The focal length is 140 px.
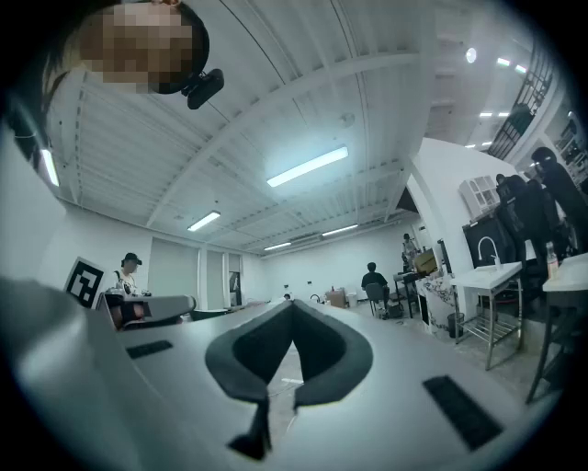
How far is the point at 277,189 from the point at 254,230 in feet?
6.311

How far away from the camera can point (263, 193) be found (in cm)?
253.2

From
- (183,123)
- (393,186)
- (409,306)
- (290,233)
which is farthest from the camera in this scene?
(290,233)

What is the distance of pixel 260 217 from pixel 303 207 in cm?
104.1

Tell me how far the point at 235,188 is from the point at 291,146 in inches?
47.43

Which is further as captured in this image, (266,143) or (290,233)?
(290,233)

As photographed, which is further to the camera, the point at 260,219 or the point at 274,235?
the point at 274,235

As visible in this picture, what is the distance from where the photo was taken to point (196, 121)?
107.4 cm

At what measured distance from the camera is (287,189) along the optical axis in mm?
2525

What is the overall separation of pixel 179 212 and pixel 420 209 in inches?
193.86

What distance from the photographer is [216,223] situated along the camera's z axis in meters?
3.251

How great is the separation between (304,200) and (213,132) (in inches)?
74.80

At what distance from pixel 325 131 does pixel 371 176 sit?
1257mm

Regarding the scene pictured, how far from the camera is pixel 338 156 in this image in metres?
1.518

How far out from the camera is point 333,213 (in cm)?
377.4

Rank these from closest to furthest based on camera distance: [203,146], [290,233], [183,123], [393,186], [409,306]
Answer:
[183,123] < [203,146] < [409,306] < [393,186] < [290,233]

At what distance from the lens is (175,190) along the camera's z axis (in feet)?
5.561

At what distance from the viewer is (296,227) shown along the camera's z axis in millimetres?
4371

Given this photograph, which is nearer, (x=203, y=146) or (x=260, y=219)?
(x=203, y=146)

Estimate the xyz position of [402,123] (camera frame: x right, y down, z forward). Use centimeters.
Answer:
(151.1, -151.7, 130.0)

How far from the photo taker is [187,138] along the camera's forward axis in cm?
121.9

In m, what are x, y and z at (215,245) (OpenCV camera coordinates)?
(-2.715, 0.407, 4.432)

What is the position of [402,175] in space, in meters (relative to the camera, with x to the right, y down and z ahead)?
(2.003, -1.067, 2.033)
